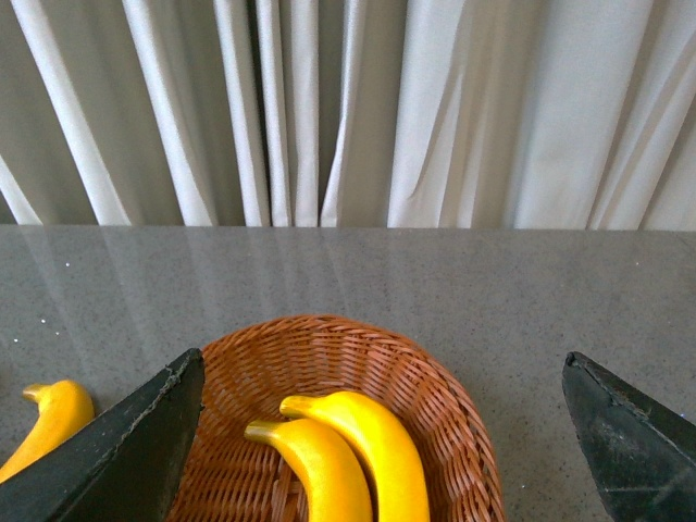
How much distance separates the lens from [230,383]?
0.345m

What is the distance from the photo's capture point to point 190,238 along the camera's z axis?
61.7cm

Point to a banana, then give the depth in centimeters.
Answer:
[49, 418], 32.5 centimeters

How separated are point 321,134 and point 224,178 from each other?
0.559ft

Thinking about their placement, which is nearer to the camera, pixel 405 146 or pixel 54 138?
pixel 405 146

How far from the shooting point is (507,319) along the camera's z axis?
0.461 meters

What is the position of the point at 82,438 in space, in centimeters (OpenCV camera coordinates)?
(-4.2, 2.8, 6.8)

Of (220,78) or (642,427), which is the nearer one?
(642,427)

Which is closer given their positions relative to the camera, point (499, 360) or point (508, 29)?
point (499, 360)

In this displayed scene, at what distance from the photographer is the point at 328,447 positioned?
0.928ft

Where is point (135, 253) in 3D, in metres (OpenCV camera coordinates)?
(-0.288, -0.016, 0.584)

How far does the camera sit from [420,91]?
500mm

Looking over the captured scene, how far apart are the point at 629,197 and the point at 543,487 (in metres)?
0.438

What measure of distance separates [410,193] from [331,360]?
0.299 m

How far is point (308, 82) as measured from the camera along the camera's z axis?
51.7 cm

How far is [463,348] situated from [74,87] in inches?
22.06

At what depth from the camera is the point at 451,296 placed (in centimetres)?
49.6

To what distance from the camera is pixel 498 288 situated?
50.6 cm
